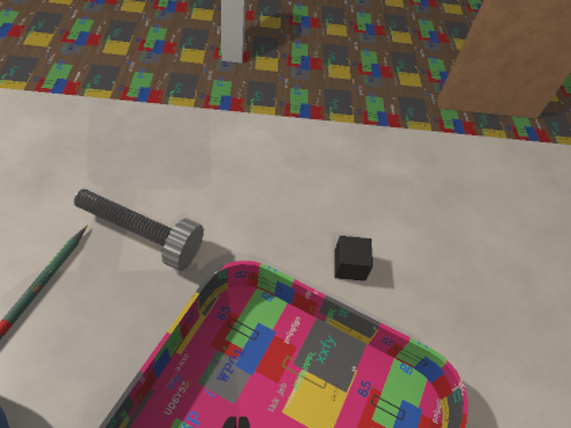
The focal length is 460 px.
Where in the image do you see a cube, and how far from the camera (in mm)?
(353,258), 355 mm

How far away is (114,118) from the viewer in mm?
449

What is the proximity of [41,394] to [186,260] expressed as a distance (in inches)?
5.01

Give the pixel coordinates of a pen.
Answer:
[31, 291]

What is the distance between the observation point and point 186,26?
197.3 cm

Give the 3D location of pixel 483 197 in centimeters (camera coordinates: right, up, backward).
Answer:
(18.9, 1.6, -44.0)

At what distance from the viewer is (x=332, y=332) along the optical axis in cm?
34.2

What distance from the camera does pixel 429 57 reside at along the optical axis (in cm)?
202.9

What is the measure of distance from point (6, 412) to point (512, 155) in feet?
1.600

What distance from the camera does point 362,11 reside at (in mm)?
2190

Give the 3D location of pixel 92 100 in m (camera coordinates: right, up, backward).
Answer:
(-0.190, 0.112, -0.460)

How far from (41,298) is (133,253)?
0.232ft

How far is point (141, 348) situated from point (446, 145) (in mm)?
349

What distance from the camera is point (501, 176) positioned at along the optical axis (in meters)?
0.458

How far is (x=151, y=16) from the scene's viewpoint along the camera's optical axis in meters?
1.986

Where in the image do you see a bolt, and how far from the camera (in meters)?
(174, 240), 0.336 meters

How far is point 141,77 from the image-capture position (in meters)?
1.754
